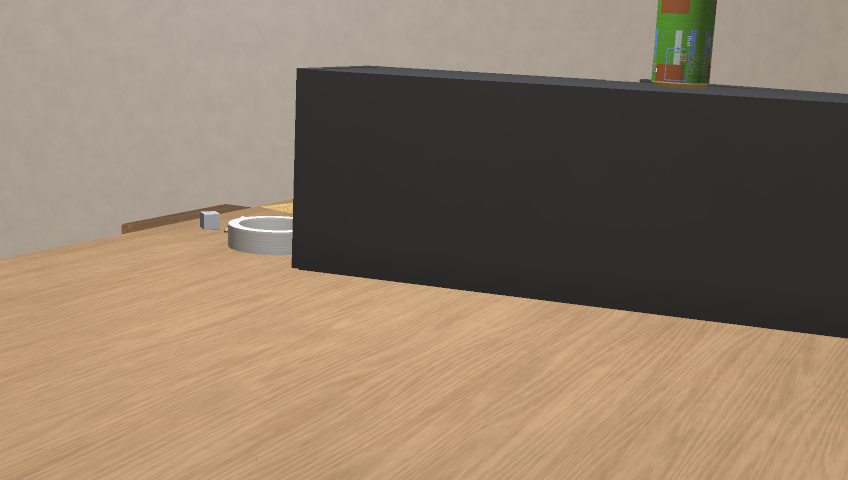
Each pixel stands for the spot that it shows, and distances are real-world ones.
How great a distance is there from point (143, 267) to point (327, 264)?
0.174m

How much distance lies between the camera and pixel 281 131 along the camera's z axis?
4.028m

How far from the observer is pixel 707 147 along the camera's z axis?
92.4 centimetres

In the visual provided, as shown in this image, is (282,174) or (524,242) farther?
(282,174)

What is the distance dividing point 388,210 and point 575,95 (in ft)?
0.673

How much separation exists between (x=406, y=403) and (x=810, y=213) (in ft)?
1.333

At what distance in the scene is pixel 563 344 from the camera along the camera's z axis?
0.854 meters

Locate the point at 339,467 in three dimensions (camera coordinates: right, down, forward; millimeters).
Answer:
(-46, 123, 595)

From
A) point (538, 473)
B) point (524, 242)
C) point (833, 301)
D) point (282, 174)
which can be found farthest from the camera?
point (282, 174)

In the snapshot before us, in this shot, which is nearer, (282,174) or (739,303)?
(739,303)

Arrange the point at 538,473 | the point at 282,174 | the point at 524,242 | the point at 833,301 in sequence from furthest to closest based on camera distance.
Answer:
the point at 282,174, the point at 524,242, the point at 833,301, the point at 538,473

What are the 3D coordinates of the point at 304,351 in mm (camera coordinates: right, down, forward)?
(-87, 81, 803)

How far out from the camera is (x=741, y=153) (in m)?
0.916

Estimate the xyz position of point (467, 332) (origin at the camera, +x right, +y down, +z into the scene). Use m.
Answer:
(0.034, 0.073, 0.875)

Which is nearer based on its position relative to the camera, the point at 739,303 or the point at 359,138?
the point at 739,303

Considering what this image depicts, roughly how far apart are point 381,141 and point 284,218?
23.2cm

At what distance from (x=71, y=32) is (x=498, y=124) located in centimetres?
319.5

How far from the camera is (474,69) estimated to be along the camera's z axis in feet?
13.476

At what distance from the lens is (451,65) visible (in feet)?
13.418

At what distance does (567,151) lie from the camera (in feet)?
3.162

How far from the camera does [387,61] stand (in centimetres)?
404.6

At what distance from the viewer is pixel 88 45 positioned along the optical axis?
3.854 metres

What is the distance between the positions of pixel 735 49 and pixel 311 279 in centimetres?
357.9
